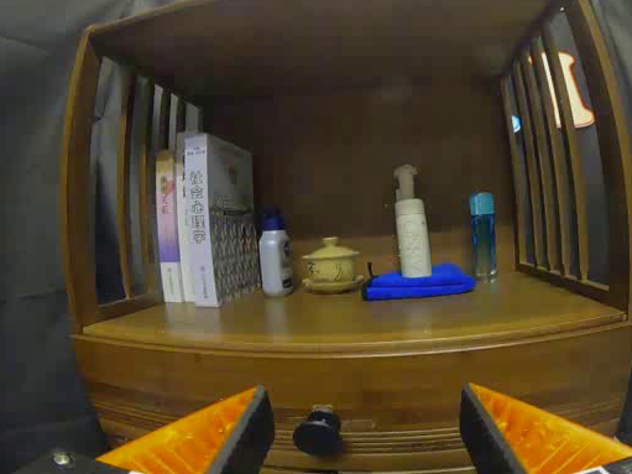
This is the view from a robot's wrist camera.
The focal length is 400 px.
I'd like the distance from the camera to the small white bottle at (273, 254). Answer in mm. Looks like 548 mm.
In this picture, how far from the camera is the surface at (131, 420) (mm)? 349 mm.
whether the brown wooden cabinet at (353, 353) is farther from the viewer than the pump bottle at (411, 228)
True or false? false
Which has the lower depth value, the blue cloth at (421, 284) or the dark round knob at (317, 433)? The dark round knob sits closer.
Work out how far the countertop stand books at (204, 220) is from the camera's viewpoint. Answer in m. About 0.495 m from the camera.
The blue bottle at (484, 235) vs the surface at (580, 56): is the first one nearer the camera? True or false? false
